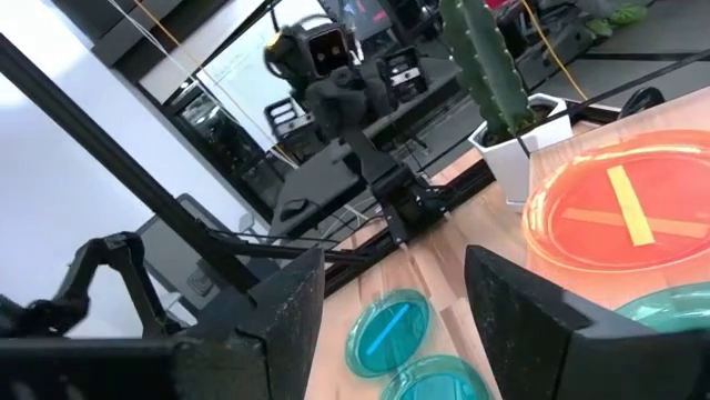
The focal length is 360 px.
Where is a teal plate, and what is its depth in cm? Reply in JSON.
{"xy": [671, 310], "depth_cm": 20.0}
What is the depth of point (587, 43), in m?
2.927
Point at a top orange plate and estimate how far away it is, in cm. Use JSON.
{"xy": [575, 228], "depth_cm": 30.3}
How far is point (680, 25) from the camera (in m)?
2.324
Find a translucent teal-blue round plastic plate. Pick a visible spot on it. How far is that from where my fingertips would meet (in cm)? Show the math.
Where the fingertips would meet: pixel (396, 261), depth ≈ 10.9 cm
Translucent teal-blue round plastic plate: pixel (388, 333), depth ≈ 56.9 cm
Ahead = object depth − fingertip depth = 56.9 − 10.9 = 46.0 cm
Right of the fingertips ≈ 3.2 cm
Down from the fingertips ≈ 19.3 cm
Straight-line distance = √(ahead² + right² + down²) = √(46.0² + 3.2² + 19.3²) = 50.0 cm
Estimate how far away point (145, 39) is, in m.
3.265
